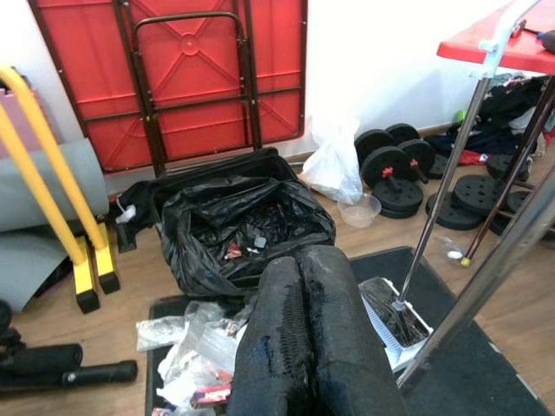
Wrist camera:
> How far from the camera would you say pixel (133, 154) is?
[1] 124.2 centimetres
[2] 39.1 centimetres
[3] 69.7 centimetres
[1] 124.2 centimetres
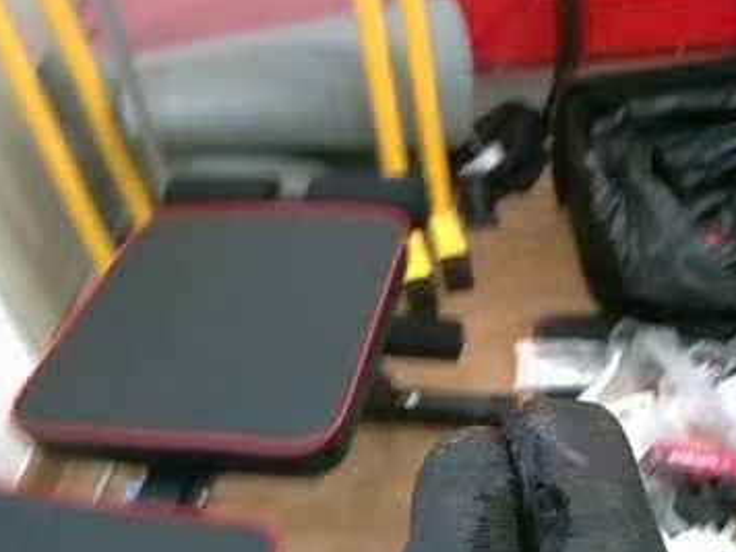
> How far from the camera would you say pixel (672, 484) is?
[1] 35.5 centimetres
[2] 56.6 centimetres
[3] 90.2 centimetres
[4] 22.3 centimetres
[3] 90.2 centimetres
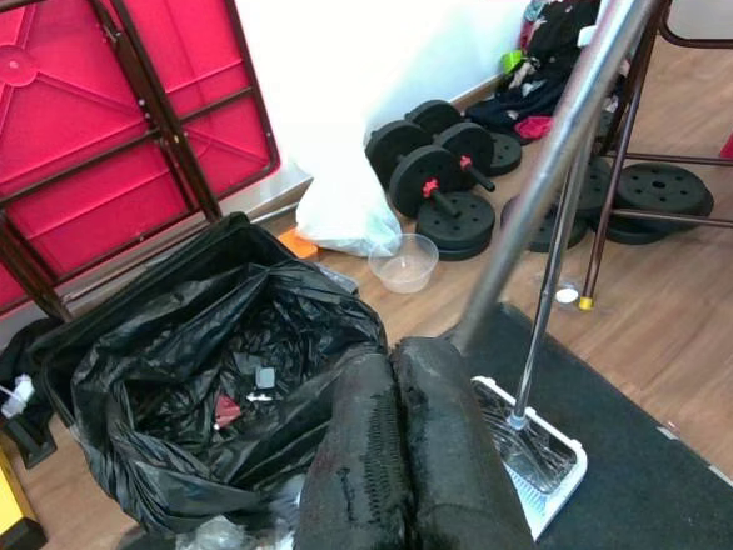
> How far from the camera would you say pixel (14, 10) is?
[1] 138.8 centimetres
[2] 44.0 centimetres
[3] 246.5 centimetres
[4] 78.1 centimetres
[4] 78.1 centimetres
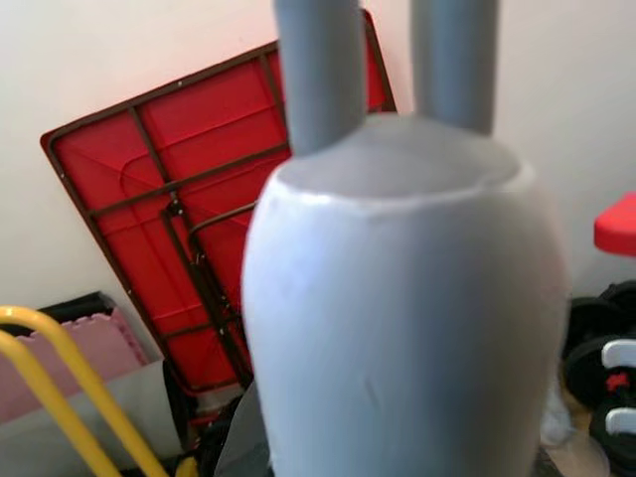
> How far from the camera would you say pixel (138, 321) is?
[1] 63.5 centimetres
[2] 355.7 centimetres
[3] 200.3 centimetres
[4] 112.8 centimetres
[4] 112.8 centimetres
